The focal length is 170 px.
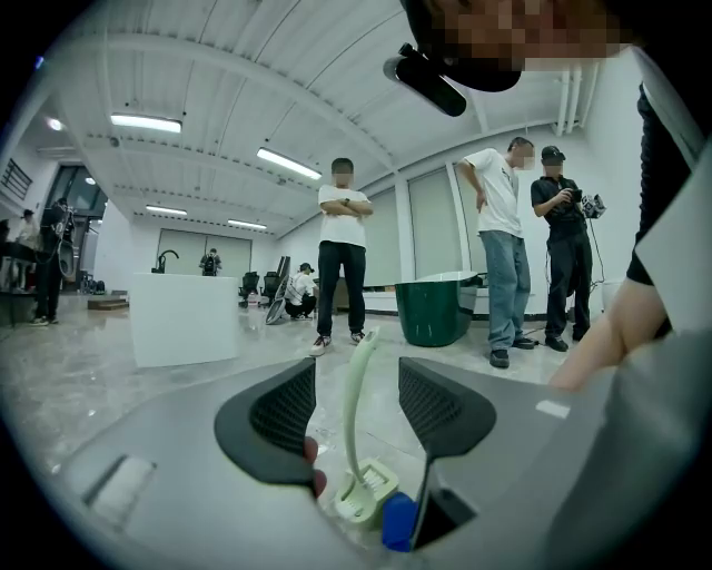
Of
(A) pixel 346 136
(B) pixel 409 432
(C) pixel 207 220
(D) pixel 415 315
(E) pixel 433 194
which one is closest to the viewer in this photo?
(B) pixel 409 432

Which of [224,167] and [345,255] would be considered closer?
[345,255]

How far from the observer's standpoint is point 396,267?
3037 millimetres

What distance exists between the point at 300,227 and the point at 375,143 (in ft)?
11.467

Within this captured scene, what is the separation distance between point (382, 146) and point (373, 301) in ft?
9.081

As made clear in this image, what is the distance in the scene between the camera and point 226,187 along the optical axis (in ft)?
9.641

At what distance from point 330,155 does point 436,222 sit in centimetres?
216.6

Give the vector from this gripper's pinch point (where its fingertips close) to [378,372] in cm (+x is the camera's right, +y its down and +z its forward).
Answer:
(10.3, 45.5, 74.1)

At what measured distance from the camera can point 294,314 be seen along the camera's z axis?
102.51 inches

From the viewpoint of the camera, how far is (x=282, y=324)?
2201 mm

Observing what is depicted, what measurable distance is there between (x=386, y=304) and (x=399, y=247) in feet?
3.395

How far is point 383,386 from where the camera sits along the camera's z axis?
701 mm

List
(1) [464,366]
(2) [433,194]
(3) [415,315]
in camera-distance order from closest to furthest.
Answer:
(1) [464,366], (3) [415,315], (2) [433,194]

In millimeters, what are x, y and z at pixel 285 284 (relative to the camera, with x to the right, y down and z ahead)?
(-1187, 66, 2576)

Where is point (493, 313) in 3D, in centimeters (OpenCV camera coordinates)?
(87.4, 21.5, 90.5)

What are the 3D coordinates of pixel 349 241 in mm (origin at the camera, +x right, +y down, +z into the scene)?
(-67, -299, 1246)

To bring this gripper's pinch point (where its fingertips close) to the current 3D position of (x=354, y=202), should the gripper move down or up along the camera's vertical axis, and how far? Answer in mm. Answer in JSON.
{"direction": "up", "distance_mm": 660}

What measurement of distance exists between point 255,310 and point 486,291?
4.658 meters

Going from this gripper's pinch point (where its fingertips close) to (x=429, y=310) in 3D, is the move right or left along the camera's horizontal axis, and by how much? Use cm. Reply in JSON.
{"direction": "right", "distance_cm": 50.7}

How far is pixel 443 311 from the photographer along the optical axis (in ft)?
3.687

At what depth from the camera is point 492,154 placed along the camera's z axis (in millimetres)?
865

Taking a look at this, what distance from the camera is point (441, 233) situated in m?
2.525

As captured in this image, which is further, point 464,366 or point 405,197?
point 405,197

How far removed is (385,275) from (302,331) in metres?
1.907

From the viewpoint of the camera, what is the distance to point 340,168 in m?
1.248

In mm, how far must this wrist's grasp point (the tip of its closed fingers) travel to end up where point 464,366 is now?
1006

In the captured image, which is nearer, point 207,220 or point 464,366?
point 464,366
